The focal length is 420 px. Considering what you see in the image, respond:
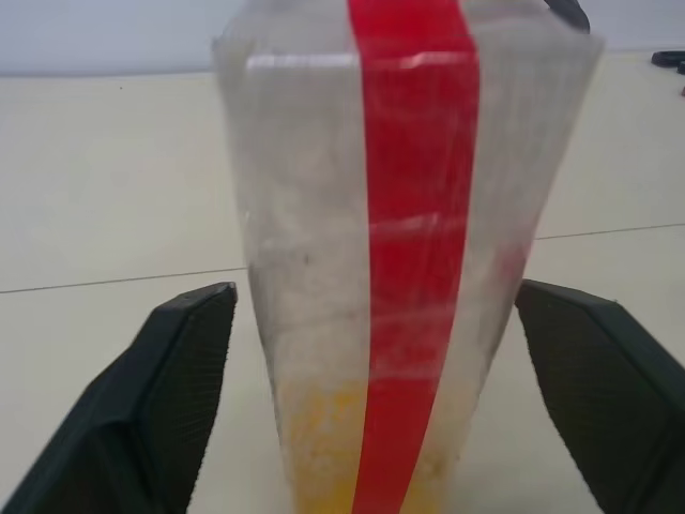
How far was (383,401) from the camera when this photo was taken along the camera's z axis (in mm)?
72

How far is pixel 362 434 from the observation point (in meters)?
0.07

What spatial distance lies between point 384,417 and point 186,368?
0.04 meters

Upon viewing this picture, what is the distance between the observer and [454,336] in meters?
0.08

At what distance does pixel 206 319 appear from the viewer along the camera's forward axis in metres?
0.08

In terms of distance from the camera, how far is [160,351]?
0.07 metres

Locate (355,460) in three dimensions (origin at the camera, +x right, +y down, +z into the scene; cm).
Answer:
(0.2, 3.7, 7.9)

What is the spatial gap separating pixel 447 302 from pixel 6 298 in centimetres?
23.4

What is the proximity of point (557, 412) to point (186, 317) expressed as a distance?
0.227ft

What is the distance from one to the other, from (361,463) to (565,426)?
0.04 meters

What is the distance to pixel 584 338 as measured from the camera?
0.07 metres

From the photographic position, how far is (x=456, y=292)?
71 millimetres

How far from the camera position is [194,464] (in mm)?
70

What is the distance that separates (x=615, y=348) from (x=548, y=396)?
2.1 cm

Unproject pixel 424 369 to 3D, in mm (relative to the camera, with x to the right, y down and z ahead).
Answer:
(14, 18, 70)

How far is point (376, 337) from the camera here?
0.07 meters

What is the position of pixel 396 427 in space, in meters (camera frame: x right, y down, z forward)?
(0.010, 0.029, 0.075)

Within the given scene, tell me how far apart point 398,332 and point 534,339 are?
0.125 ft
